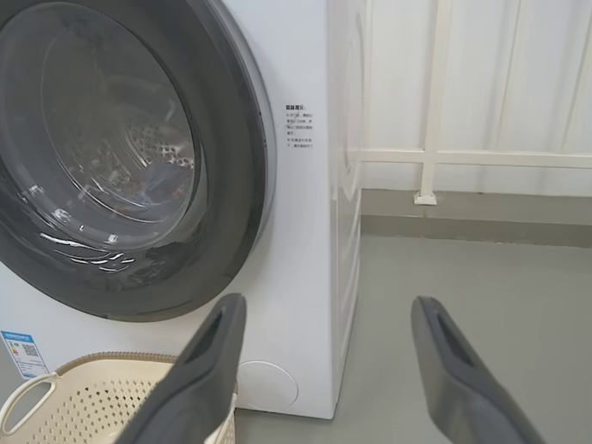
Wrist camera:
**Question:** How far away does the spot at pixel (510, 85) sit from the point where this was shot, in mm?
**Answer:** 1161 mm.

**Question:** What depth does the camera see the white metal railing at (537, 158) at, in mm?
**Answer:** It's 1205 mm away.

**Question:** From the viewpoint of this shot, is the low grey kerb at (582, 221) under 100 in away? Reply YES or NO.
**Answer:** YES

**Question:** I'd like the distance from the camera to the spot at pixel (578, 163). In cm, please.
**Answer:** That's 119.0 cm.

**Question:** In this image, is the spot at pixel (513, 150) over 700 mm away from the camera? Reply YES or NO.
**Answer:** YES

